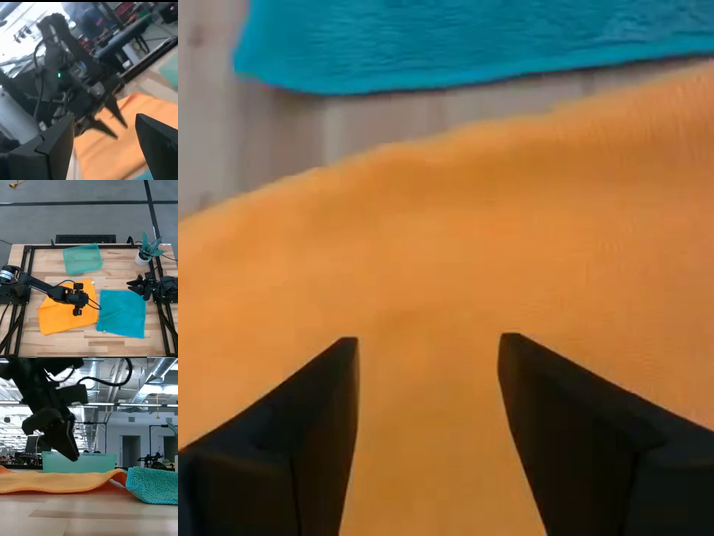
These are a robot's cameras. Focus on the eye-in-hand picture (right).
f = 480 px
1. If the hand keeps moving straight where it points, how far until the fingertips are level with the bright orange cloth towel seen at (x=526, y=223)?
49 millimeters
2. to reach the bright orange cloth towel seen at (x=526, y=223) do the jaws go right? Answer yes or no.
Yes
